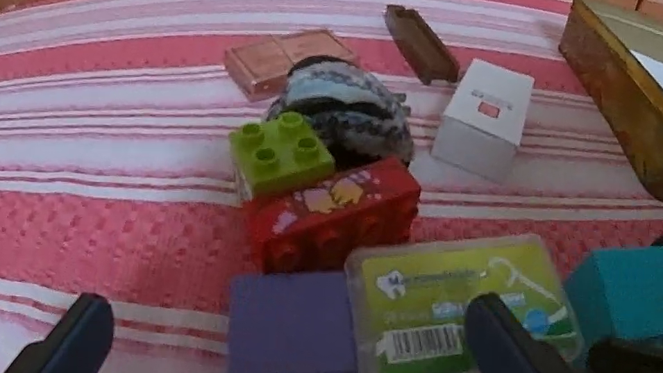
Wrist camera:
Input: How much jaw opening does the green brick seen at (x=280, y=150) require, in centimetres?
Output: Approximately 3.3 centimetres.
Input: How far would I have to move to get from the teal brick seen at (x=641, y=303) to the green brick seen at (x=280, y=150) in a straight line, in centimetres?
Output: Approximately 14.8 centimetres.
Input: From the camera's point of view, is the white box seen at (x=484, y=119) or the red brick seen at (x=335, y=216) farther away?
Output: The white box is farther.
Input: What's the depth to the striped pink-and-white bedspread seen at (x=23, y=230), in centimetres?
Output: It's 17.7 centimetres away.
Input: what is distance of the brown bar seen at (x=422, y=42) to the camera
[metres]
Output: The depth is 0.275 metres.
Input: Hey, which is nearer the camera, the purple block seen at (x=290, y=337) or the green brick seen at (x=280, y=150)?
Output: The purple block is closest.
